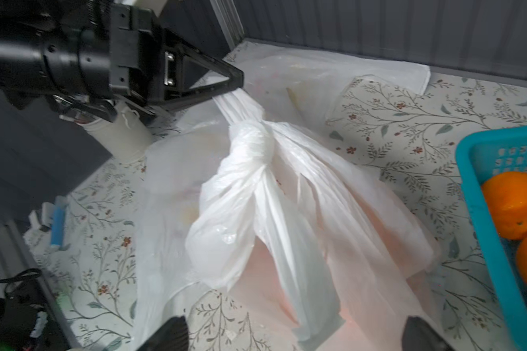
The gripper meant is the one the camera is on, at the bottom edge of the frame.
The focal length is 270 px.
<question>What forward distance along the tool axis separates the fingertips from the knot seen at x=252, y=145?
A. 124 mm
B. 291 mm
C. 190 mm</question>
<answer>A</answer>
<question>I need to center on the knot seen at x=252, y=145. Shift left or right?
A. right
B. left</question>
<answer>B</answer>
